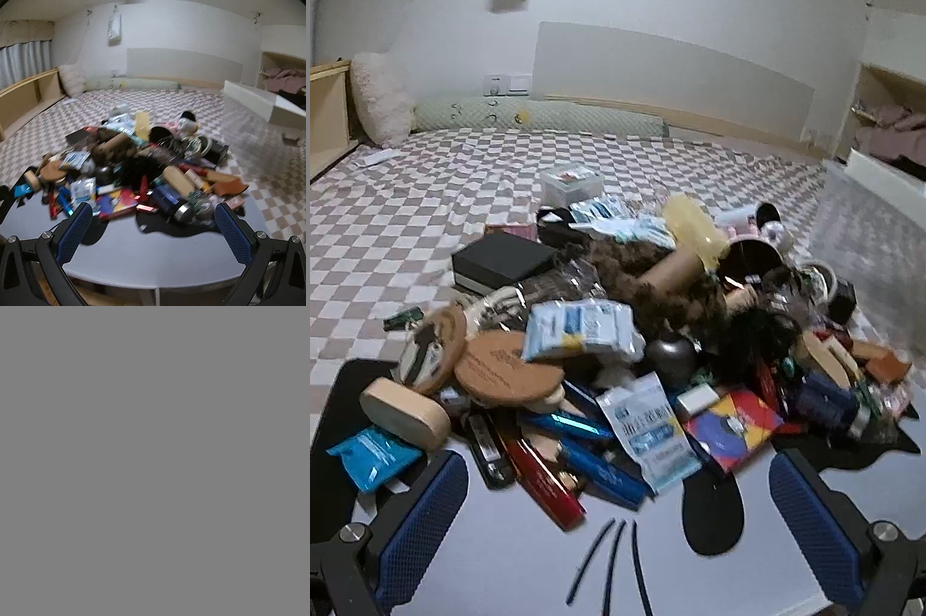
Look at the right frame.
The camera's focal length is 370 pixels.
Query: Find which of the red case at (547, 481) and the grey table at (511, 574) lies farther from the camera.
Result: red case
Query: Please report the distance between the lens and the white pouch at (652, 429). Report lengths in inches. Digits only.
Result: 12.4
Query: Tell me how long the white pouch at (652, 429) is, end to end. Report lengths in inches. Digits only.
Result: 3.8
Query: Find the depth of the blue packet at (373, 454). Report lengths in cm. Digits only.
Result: 24.8
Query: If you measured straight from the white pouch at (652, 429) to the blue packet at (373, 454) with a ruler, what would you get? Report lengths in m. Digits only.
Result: 0.242
